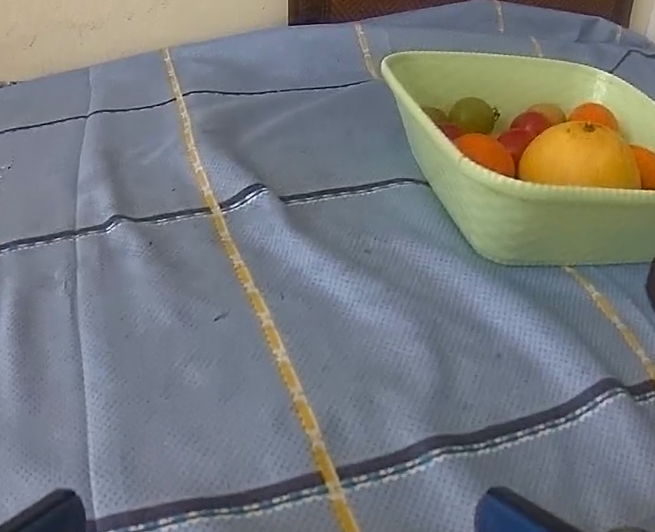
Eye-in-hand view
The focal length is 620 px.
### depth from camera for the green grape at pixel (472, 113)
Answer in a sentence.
I'd estimate 365 mm.

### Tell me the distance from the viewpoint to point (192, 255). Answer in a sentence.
I'd say 279 mm.

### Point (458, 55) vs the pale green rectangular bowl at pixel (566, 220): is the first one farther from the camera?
yes

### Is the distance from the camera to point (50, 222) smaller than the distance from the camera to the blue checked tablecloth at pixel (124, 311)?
no

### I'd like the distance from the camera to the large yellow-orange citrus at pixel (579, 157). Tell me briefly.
Looks like 273 mm.

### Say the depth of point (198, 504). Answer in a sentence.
It's about 180 mm away.

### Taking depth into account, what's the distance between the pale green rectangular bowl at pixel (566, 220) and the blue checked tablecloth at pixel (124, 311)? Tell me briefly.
Roughly 193 mm.

